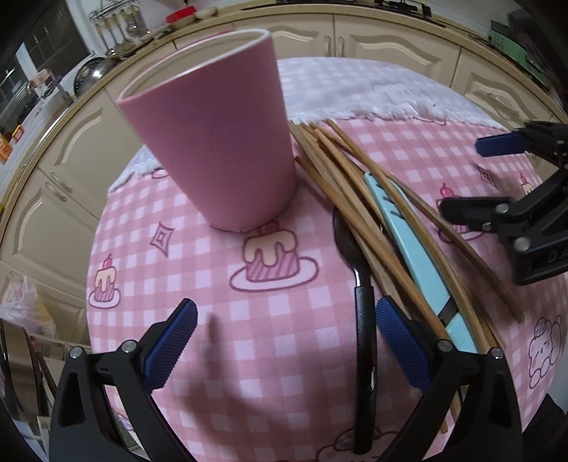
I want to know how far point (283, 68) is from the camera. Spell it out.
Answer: Twenty-six centimetres
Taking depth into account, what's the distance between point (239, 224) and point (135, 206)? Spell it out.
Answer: Thirteen centimetres
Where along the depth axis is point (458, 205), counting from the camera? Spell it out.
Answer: Nine centimetres
